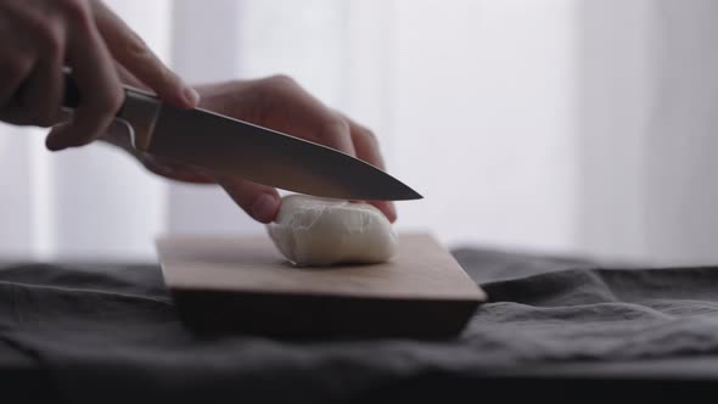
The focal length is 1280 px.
dist the cutting board at [315, 292] to the knife handle at [127, 113]	6.4 inches
max dimension of the white cheese ball	2.9 inches
dist the white cheese ball at [331, 231] to the knife at [248, 151]	2.7 inches
